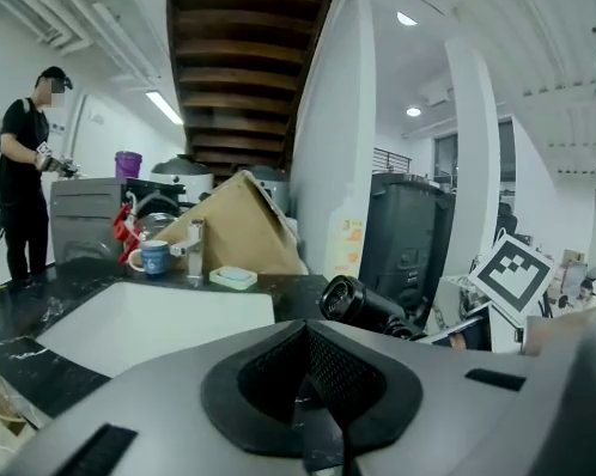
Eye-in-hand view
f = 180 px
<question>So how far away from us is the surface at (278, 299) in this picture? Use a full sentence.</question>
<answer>From the look of it, the surface at (278, 299) is 433mm from the camera.</answer>
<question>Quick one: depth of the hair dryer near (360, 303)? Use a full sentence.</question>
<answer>The hair dryer near (360, 303) has a depth from the camera of 198mm.</answer>
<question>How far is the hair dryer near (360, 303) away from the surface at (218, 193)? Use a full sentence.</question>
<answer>A straight line from the hair dryer near (360, 303) to the surface at (218, 193) would be 451mm long.</answer>
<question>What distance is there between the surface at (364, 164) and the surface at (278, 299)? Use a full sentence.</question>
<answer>A straight line from the surface at (364, 164) to the surface at (278, 299) would be 734mm long.</answer>
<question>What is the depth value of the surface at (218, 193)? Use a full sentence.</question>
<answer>From the look of it, the surface at (218, 193) is 474mm from the camera.</answer>
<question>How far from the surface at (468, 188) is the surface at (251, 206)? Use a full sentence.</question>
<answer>Going straight from the surface at (251, 206) to the surface at (468, 188) covers 1354mm.</answer>
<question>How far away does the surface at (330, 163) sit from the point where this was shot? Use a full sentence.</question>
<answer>Relative to the camera, the surface at (330, 163) sits at a depth of 1105mm.</answer>
